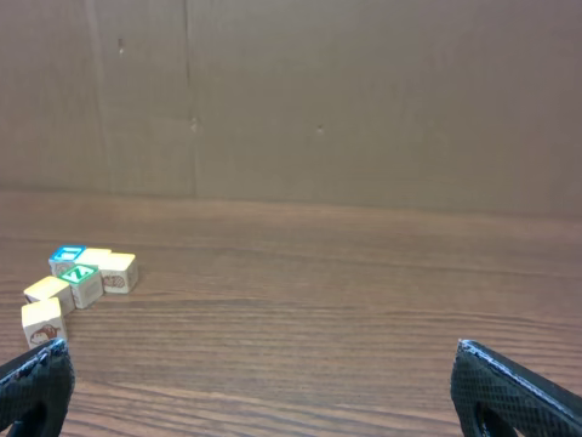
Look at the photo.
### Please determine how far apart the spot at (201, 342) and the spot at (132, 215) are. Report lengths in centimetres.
29.8 centimetres

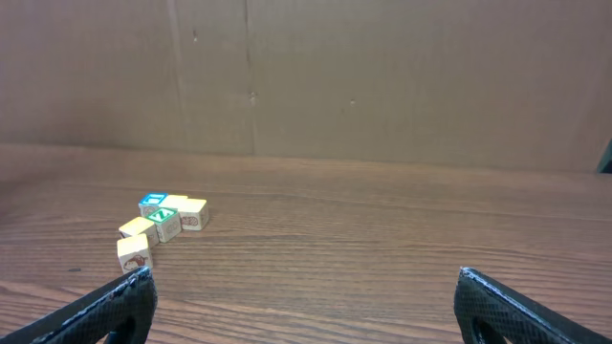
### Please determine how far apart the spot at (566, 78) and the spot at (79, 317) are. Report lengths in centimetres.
69.1 centimetres

